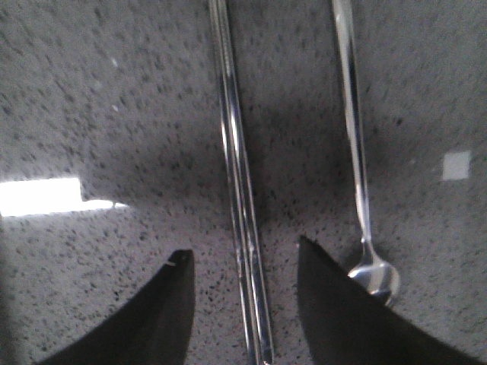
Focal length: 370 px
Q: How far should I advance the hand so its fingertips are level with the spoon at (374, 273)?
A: about 6.6cm
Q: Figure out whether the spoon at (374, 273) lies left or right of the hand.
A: right
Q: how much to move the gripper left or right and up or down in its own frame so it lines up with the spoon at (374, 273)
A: right: 6.5cm and down: 4.5cm
